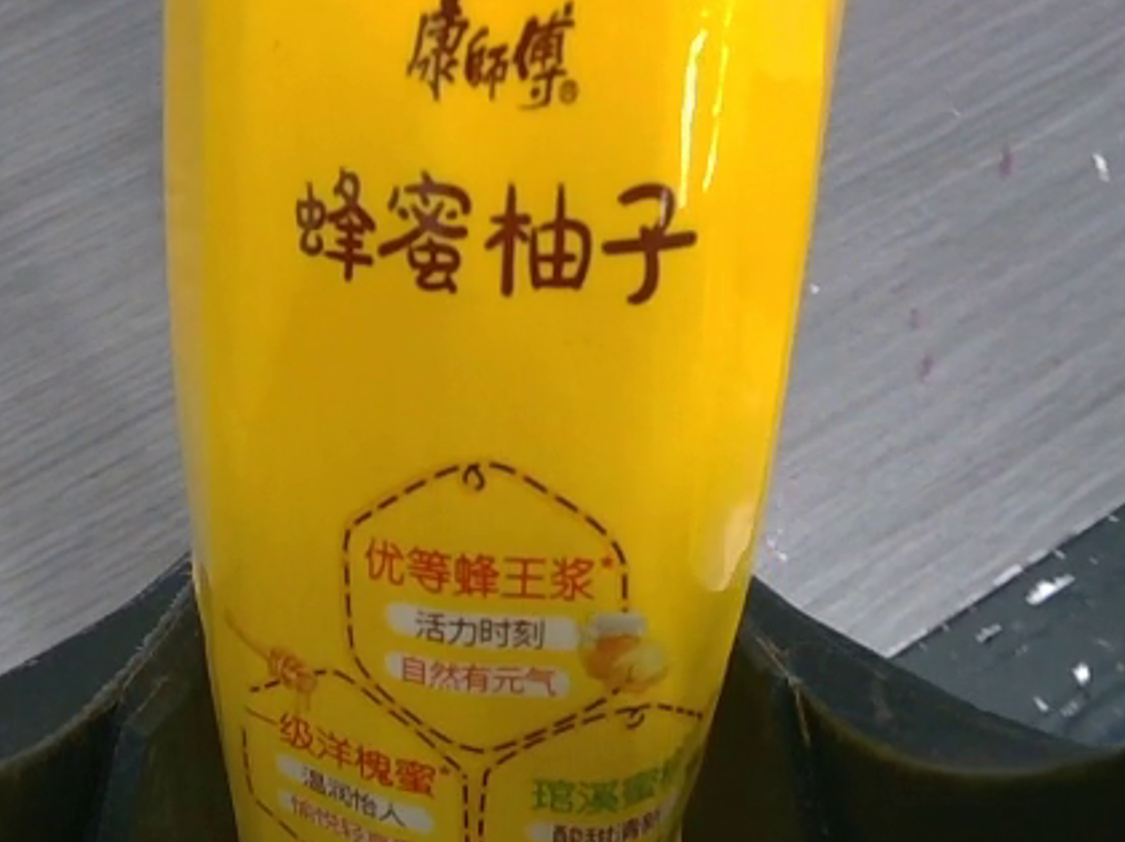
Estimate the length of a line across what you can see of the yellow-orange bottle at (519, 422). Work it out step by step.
True size ≈ 5.0 cm
Edges: (183, 422), (776, 422)
Size in pixels = 776 − 183 = 593 px
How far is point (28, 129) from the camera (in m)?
0.27
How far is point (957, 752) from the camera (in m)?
0.07
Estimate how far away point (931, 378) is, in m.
0.32
